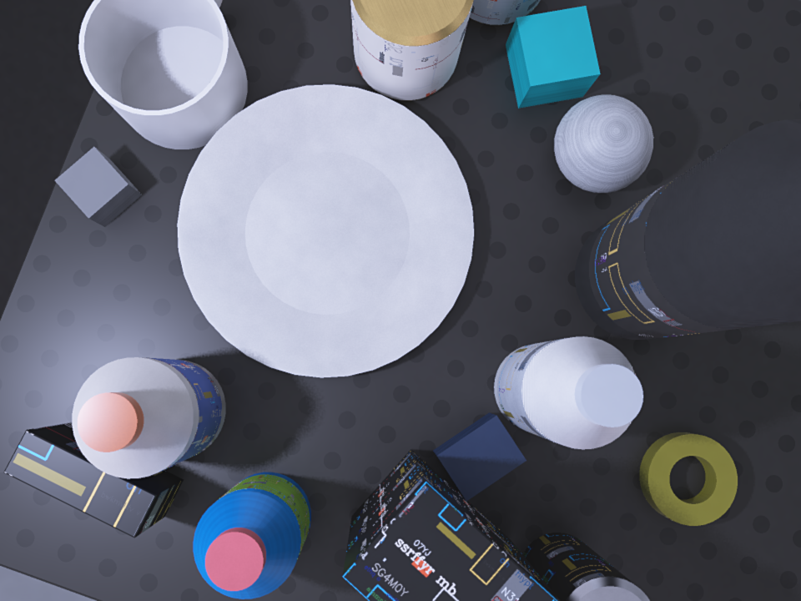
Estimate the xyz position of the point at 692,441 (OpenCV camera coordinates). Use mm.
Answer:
(196, 95, 574)

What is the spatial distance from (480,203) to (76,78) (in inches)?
33.29

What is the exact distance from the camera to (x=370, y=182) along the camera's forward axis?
597mm

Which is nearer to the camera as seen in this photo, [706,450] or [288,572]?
[288,572]

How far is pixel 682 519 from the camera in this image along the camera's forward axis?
570mm

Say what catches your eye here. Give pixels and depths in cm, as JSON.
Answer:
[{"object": "bottle", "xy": [253, 536], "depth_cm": 44.9}, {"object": "box", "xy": [88, 486], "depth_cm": 50.6}]

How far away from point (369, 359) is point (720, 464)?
0.807 ft

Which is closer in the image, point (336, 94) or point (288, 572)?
point (288, 572)

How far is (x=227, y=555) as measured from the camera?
0.44 metres

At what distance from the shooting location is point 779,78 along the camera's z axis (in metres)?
0.62

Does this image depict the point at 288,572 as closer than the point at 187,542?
Yes

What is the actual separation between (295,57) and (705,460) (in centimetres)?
39.7

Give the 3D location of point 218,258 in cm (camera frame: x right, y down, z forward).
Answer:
(-12.4, -2.9, 58.2)

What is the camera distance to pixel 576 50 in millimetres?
565

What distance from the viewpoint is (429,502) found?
41.2 cm

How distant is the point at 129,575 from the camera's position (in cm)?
57.4

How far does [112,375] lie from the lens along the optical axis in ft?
1.54

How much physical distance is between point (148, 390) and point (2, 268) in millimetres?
864
